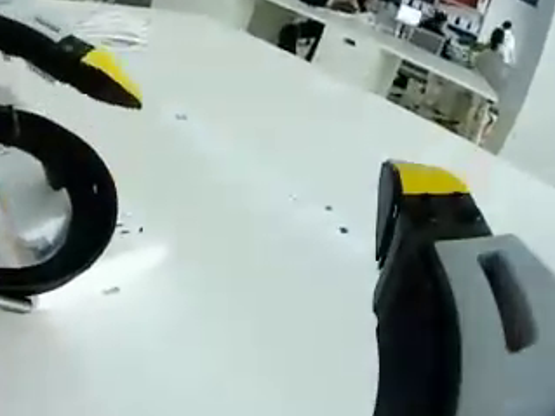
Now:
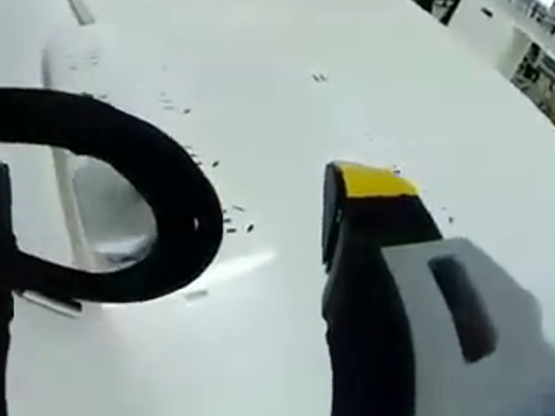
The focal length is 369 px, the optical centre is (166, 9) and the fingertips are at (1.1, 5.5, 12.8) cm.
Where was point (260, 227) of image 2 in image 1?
[147, 229]
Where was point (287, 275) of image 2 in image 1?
[187, 270]
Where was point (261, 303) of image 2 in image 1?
[170, 291]
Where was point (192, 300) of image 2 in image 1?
[108, 295]
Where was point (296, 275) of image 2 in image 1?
[197, 270]
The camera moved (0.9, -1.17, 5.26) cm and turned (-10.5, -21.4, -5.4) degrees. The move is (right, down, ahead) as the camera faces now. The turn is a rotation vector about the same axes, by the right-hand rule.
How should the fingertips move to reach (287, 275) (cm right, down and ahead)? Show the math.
Same point in image 1: (187, 270)
Lens distortion: too large to triangulate
Estimated depth ≈ 16.1 cm
Right of the camera ≈ 6.9 cm
Down from the camera ≈ 15.2 cm
From the fingertips = (right, down, depth) - fingertips = (6.9, 15.2, 16.1) - (1.1, 5.5, 12.8) = (5.8, 9.7, 3.3) cm
Between the fingers? no
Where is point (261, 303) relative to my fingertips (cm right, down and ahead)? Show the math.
Same point in image 1: (170, 291)
Lens distortion: too large to triangulate
Estimated depth ≈ 14.4 cm
Right of the camera ≈ 5.1 cm
Down from the camera ≈ 15.6 cm
From the fingertips = (right, down, depth) - fingertips = (5.1, 15.6, 14.4) - (1.1, 5.5, 12.8) = (4.0, 10.1, 1.6) cm
Between the fingers? no
